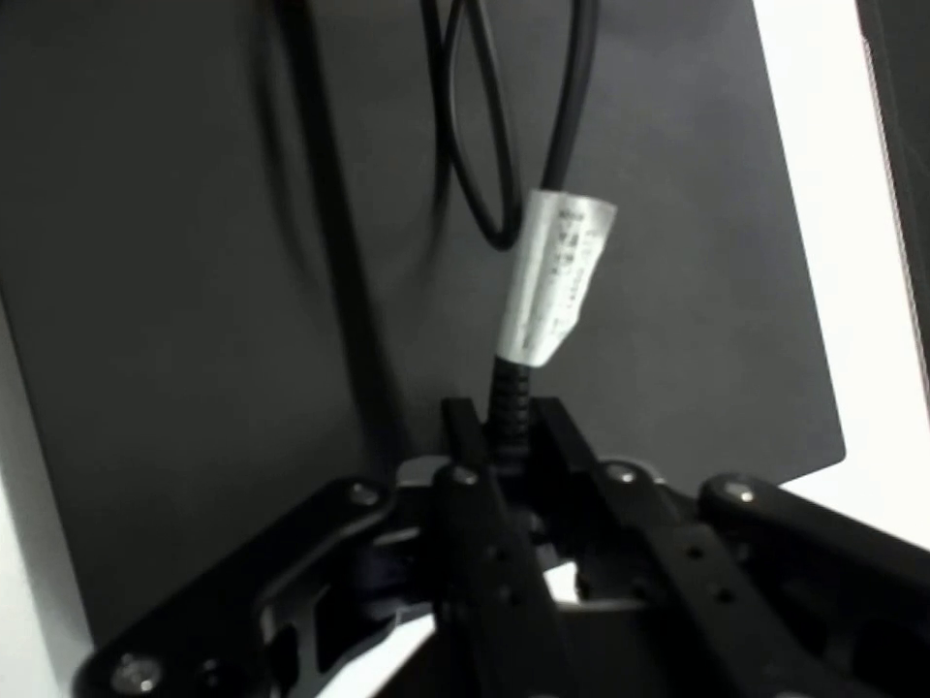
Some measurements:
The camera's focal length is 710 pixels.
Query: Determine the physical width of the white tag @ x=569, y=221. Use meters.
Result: 0.016 m
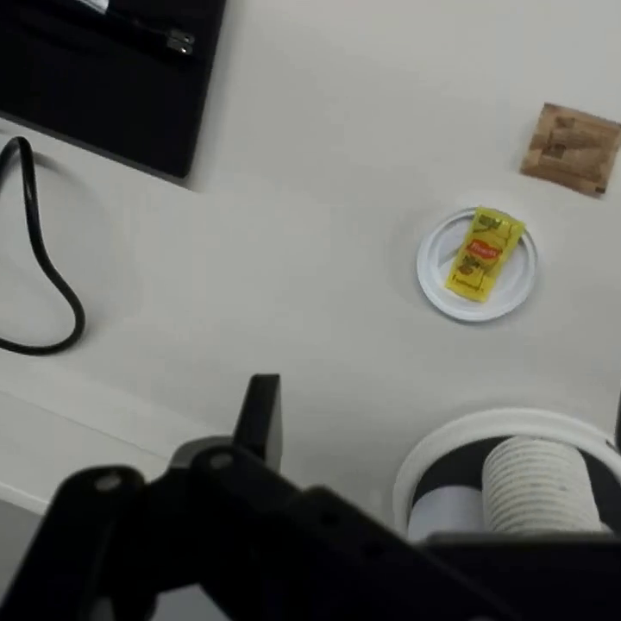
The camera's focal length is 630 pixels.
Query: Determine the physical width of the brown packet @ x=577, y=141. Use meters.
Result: 0.059 m
